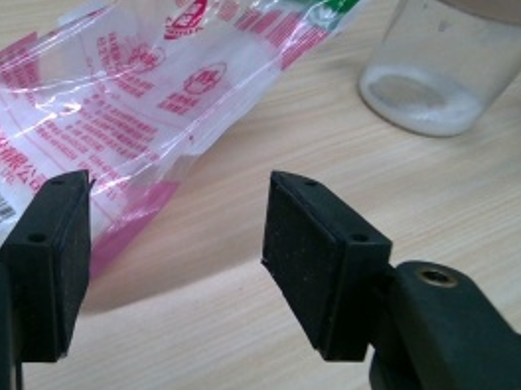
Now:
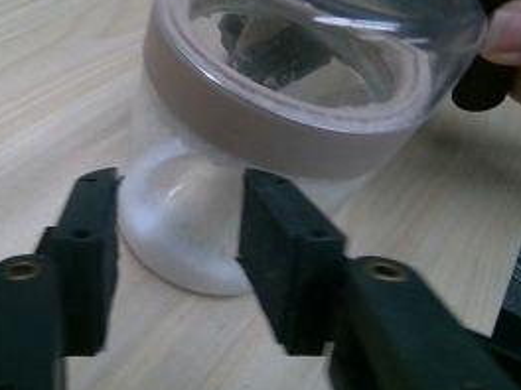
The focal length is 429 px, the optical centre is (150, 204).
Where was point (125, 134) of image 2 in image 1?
[472, 165]
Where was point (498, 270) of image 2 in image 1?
out of view
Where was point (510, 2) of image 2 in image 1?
out of view
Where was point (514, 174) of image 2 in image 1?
out of view
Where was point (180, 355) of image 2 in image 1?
out of view
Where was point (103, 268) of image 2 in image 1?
on the gripper
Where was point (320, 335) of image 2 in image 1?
on the gripper
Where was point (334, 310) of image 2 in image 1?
on the gripper
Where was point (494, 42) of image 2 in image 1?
out of view
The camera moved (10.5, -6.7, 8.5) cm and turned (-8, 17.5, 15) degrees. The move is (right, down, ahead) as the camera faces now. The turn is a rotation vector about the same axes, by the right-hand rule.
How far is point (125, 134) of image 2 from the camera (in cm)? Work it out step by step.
In image 1: (472, 165)
Lens distortion: small
Without the rotation = (472, 165) rotated by (8, -17.5, -15) degrees = (284, 57)
Parallax in x = 284 - 125 = 159 px
Pixels from centre = 284 - 150 = 134 px
Depth = (focal length · move right - pixels from centre · move ahead) / parallax = (429 · 10.5 - 134 · 8.5) / 159 = (4504.5 - 1139) / 159 = 3365.5 / 159 = 21.2 cm
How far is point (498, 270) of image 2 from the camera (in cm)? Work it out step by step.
In image 1: out of view, so can't triangulate
Depth ≈ 20.3 cm
